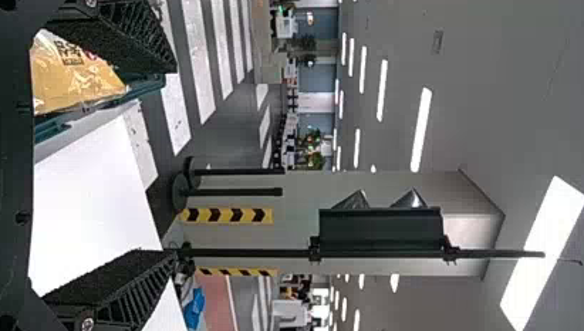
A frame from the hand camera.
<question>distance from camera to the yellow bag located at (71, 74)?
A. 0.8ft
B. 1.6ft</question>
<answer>A.</answer>
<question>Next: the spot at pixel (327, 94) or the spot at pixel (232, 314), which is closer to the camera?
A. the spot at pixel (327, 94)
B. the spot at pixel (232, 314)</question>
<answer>B.</answer>
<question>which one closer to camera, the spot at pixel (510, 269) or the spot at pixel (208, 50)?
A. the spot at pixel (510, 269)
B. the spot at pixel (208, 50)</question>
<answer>A.</answer>
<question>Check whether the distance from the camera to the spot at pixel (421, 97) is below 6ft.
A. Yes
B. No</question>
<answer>B.</answer>
